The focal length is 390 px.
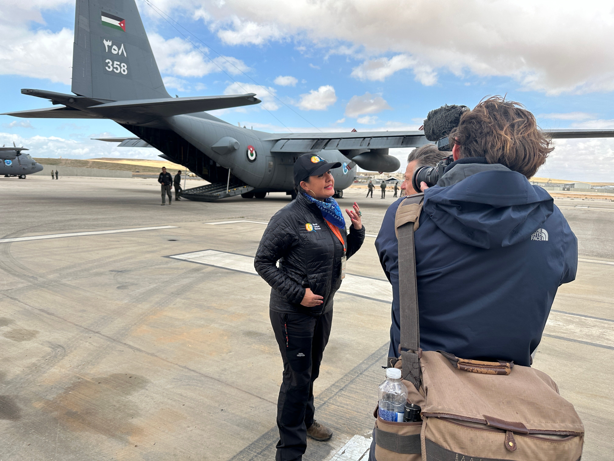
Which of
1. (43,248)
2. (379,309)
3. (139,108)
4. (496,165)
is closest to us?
(496,165)

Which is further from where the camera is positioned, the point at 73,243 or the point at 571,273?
the point at 73,243

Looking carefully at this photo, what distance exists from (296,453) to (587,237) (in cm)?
1423

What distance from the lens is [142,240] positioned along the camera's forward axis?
358 inches

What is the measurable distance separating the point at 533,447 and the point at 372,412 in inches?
74.7

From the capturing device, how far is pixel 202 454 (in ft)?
7.81

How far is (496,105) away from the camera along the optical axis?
1.51 meters

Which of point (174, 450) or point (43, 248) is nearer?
point (174, 450)

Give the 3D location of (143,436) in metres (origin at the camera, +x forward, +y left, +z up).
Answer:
(2.53, 1.08, -1.35)

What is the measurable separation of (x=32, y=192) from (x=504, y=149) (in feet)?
89.6

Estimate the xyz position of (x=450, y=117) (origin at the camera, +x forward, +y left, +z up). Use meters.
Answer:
(1.95, -0.73, 0.57)

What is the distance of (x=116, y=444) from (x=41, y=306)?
120 inches

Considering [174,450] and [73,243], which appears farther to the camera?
[73,243]

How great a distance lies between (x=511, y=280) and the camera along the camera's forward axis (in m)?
1.36

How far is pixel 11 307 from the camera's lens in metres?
4.59

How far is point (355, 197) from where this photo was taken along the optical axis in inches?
1399

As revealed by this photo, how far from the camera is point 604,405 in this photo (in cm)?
302

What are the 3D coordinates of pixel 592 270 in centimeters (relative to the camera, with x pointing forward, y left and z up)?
(791, -586, -82)

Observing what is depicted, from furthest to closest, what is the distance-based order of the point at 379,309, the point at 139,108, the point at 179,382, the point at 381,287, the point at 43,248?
the point at 139,108 > the point at 43,248 > the point at 381,287 > the point at 379,309 > the point at 179,382

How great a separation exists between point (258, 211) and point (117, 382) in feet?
46.3

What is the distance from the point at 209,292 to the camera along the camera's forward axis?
5.51m

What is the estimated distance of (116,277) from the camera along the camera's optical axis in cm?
611

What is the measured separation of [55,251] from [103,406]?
5.92 meters
